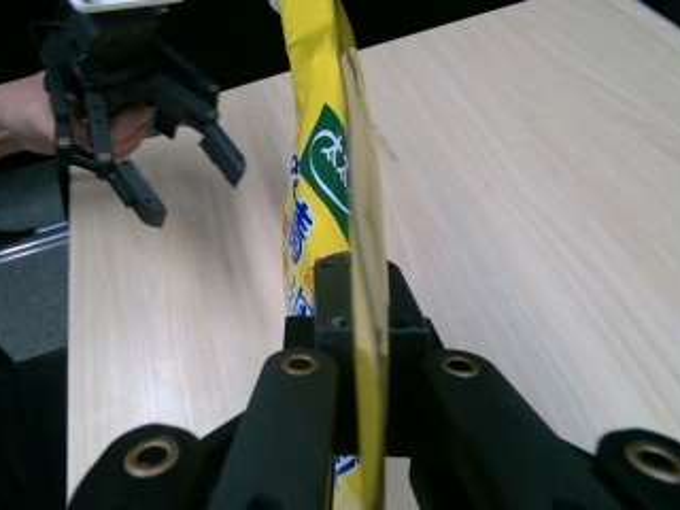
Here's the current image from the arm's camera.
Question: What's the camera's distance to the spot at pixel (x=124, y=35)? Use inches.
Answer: 10.4in.

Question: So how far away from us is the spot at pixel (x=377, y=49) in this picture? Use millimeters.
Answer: 491mm.

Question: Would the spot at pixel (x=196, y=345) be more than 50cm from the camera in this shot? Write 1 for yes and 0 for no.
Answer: 0

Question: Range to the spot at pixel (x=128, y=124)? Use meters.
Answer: 0.303m.

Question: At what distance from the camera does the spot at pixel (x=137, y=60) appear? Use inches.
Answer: 11.2in.

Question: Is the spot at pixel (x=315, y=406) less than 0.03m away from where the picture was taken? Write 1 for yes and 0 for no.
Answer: 0

